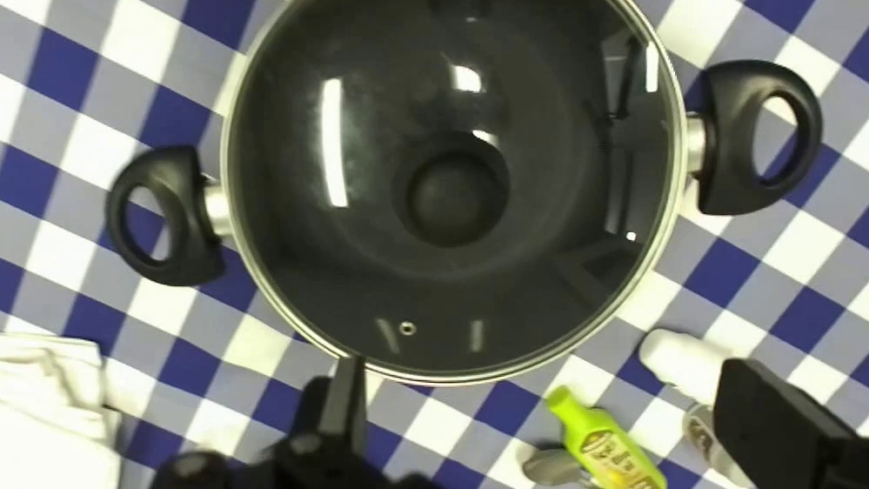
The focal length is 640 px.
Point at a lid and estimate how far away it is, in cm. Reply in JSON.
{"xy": [383, 256], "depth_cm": 46.3}
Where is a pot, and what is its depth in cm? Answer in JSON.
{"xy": [726, 138], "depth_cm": 33.4}
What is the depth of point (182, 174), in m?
0.363
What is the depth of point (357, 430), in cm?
12.7
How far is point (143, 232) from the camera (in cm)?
48.3
